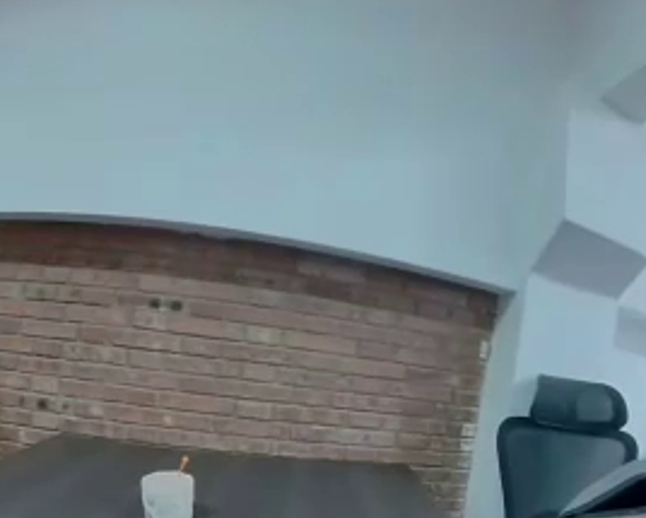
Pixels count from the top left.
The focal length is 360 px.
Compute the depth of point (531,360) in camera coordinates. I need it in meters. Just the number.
0.955
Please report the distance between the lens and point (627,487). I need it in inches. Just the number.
5.7
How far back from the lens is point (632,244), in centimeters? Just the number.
89.2
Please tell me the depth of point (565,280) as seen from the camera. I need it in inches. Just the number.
39.9
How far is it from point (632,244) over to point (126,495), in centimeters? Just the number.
152.1
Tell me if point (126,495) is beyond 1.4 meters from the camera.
no
